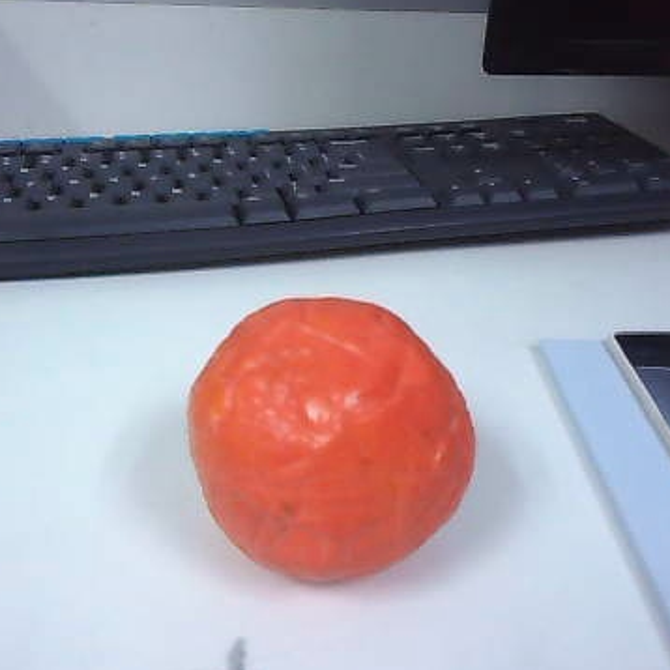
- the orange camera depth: 19.6 cm
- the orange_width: 7.0 cm
